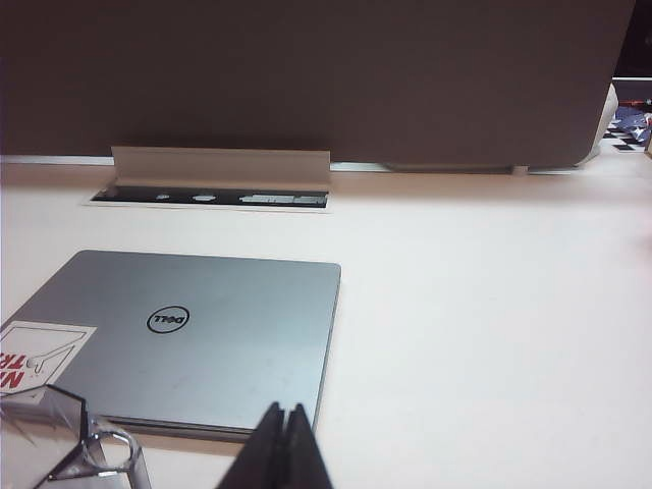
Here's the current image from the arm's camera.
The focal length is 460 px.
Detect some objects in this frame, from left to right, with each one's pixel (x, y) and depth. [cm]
1. clear plastic object: [50, 439], 37.0 cm
2. silver Dell laptop: [179, 345], 43.0 cm
3. black monitor: [433, 85], 70.0 cm

